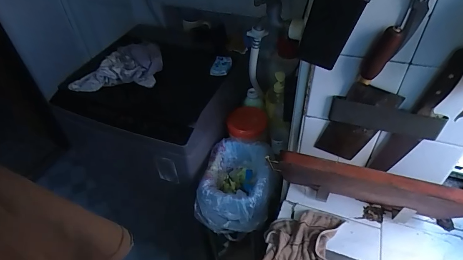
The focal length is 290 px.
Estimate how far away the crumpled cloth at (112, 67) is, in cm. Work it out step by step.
Opposite edges: (67, 86), (155, 80)
Physical span ≈ 27.1 cm
Span in pixels = √((155 - 67)² + (86 - 80)²) = 88 px
Distance = focal length · physical span / span in pixels = 290 · 27.1 / 88 = 89.3 cm
